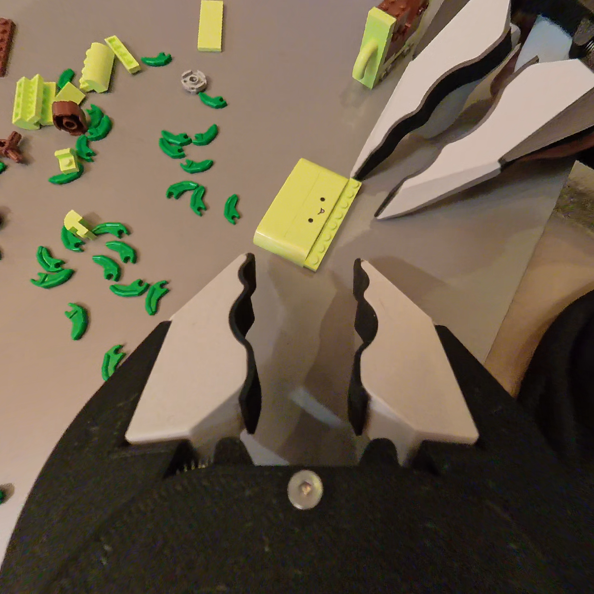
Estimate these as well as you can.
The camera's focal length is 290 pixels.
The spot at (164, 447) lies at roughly 0.062 metres from the camera.
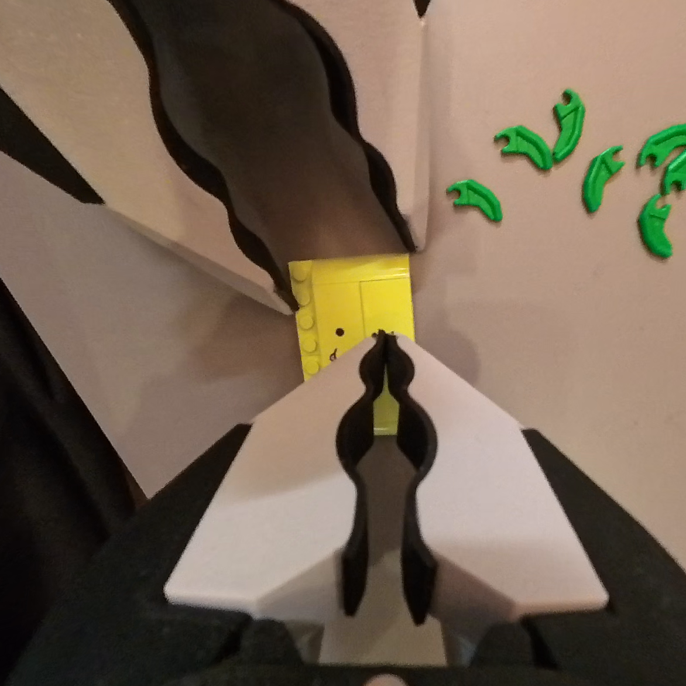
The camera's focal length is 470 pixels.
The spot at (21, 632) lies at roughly 0.198 metres from the camera.
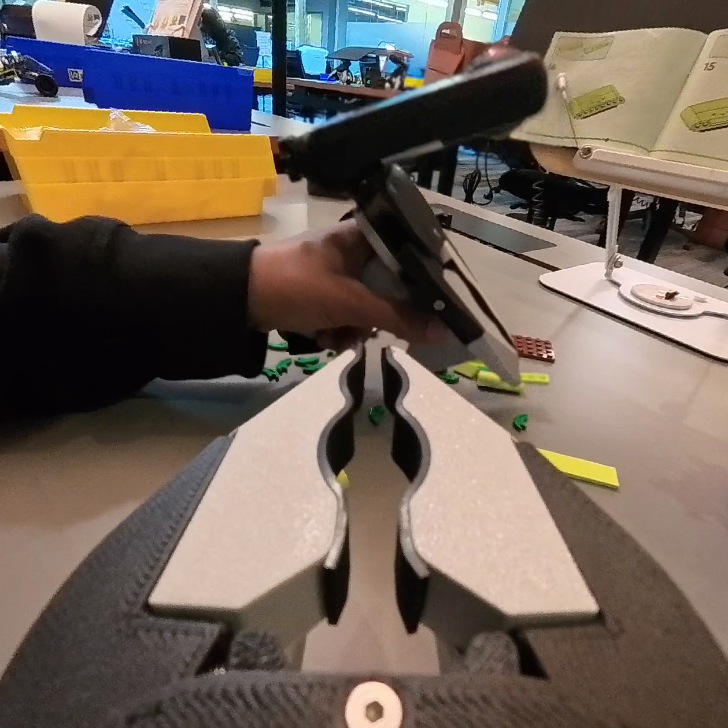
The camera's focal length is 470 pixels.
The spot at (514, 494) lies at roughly 0.080 metres from the camera.
